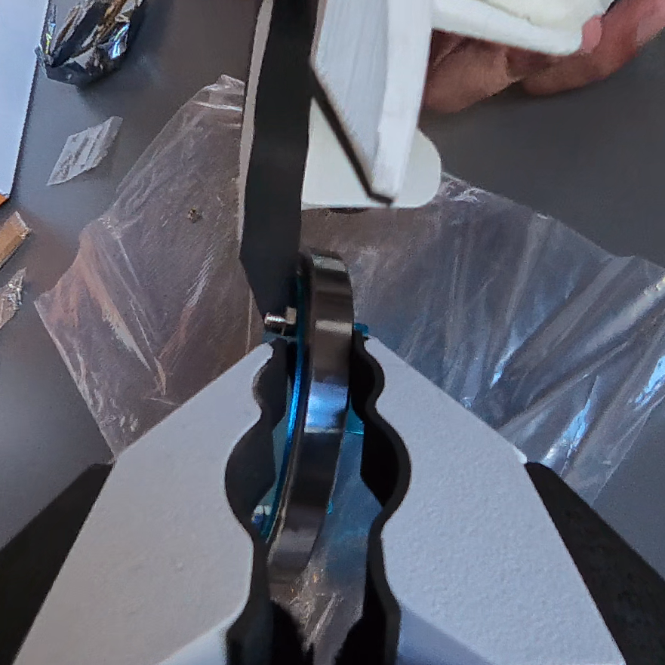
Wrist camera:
In this picture, how far from the camera is point (53, 116)?
=> about 19 inches
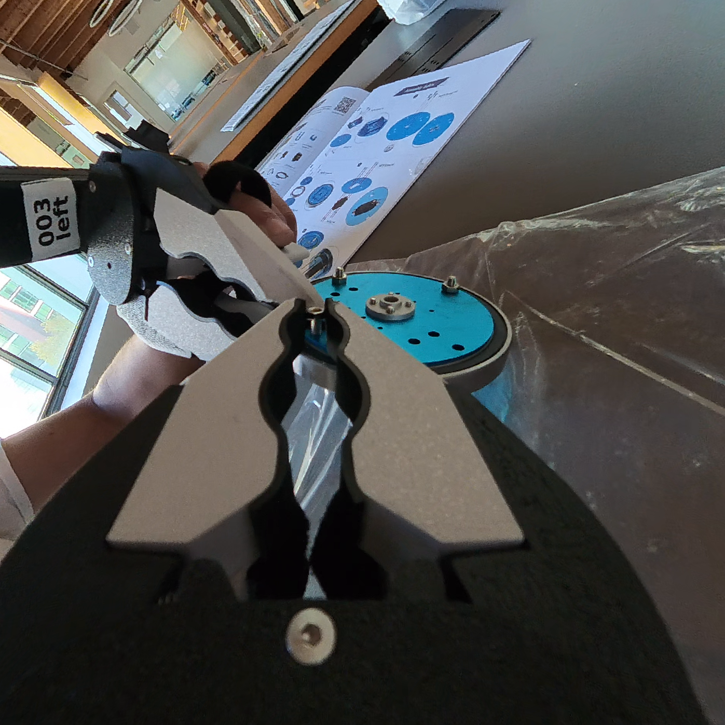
In this picture, how far from the camera is the round blue plate at (425, 324)?
=> about 6 inches
